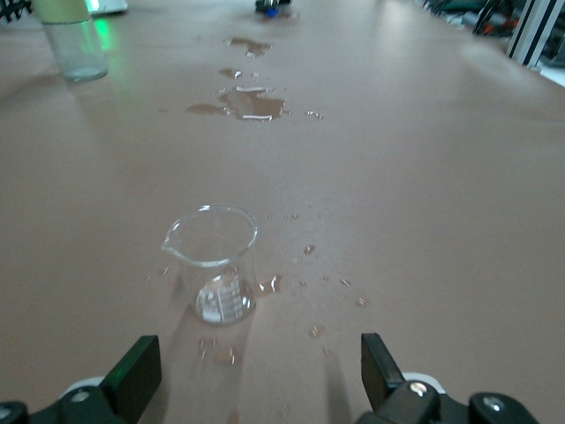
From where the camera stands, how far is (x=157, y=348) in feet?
0.483

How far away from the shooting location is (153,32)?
83.6cm

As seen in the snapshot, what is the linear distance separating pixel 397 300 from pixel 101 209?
10.09 inches

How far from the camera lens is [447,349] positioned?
0.663ft

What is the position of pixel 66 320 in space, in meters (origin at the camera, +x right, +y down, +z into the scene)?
(-0.139, 0.068, 0.215)

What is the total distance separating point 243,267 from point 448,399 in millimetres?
168

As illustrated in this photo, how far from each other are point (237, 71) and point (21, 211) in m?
0.418

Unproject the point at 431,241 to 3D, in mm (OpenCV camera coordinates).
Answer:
(117, 23, 272)

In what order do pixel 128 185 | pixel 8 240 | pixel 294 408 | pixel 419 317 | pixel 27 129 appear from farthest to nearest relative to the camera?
pixel 27 129 > pixel 128 185 > pixel 8 240 > pixel 419 317 > pixel 294 408

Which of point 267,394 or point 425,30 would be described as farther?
point 425,30

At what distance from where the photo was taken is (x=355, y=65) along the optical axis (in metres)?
0.625

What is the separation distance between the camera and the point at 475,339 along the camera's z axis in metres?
0.207

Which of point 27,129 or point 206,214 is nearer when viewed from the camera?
point 206,214

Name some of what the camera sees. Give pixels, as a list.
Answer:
- glass cup (214,262)

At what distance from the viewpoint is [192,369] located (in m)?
0.192

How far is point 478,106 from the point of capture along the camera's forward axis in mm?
481

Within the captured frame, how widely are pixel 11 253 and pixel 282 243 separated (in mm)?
208

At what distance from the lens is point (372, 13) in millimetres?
1045
